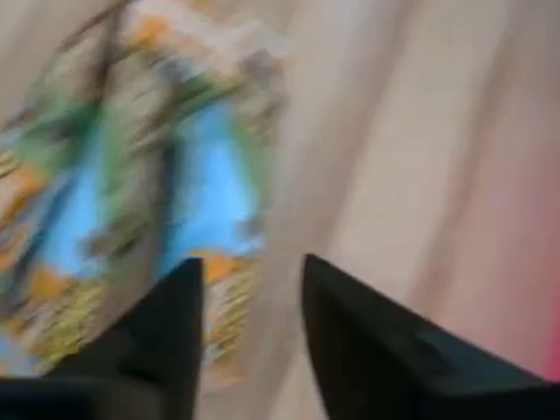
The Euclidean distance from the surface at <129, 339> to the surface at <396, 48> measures 19 cm.
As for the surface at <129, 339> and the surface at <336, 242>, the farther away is the surface at <336, 242>.
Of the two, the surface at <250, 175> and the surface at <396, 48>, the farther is the surface at <396, 48>.
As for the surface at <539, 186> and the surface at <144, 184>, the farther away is the surface at <539, 186>.
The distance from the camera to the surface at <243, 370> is 18 cm.
